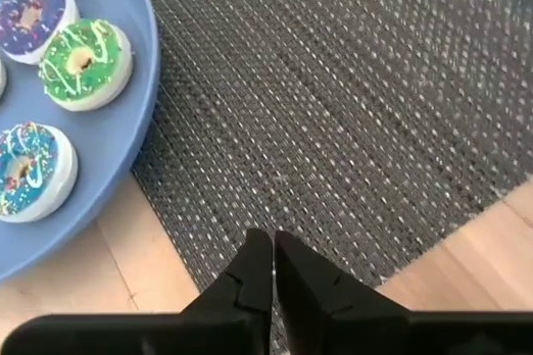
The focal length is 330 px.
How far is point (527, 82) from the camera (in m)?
0.137
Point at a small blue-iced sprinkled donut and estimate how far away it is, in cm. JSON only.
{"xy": [27, 173], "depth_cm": 15.2}
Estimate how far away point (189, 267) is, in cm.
14.2
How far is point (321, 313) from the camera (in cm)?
6.2
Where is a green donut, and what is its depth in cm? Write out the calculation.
Position in the image: (79, 64)
Opposite edges: (44, 82), (117, 37)
Size in pixels = √((117 − 44)² + (82 − 37)²) = 86 px
True size ≈ 4.3 cm
Distance = focal length × true size / size in pixels = 330 × 4.3 / 86 = 16.5 cm
